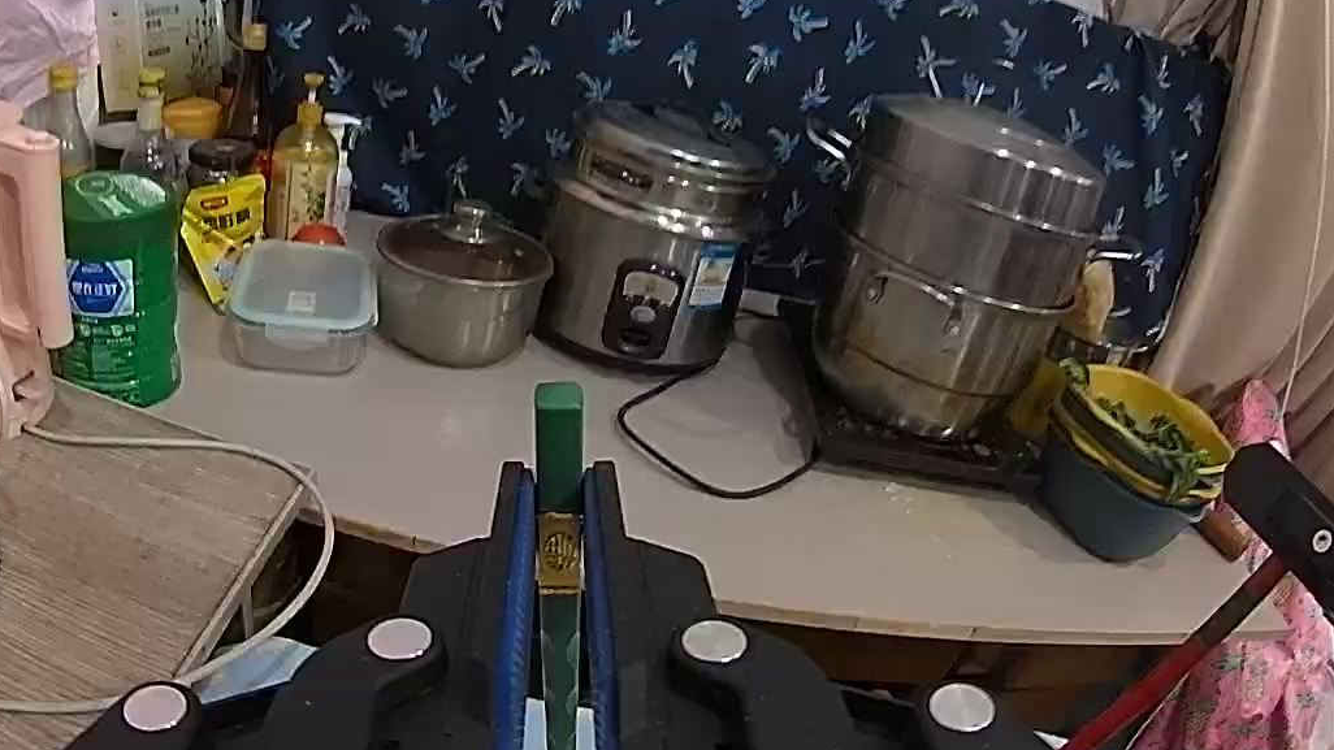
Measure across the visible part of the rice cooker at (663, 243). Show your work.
Physical span ~ 21.1 cm
Edges: (549, 216), (741, 262)
Span in pixels = sqrt((741 - 549)**2 + (262 - 216)**2) = 197 px
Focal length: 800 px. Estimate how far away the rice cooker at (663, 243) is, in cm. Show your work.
Distance = focal length * physical span / span in pixels = 800 * 21.1 / 197 = 85.7 cm
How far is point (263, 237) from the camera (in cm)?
92.3
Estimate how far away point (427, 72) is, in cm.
108.4
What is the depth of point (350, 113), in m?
1.125
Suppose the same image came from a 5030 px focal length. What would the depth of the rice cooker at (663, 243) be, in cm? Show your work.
Distance = focal length * physical span / span in pixels = 5030 * 21.1 / 197 = 538.7 cm
